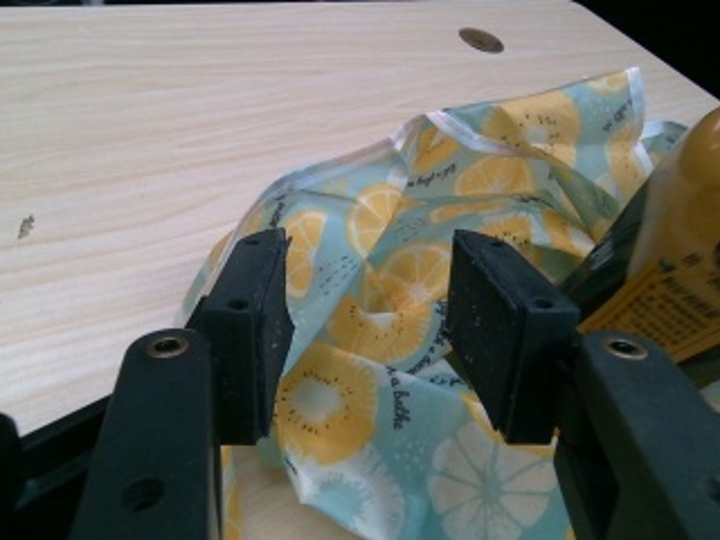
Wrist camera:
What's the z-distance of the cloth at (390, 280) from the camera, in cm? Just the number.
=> 21.2
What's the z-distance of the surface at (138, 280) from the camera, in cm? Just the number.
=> 23.5
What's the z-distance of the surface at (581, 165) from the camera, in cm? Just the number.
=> 22.1
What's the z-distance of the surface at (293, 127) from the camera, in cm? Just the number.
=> 34.0
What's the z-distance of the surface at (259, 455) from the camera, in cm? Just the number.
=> 19.8
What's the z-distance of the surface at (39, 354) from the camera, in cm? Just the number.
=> 20.1
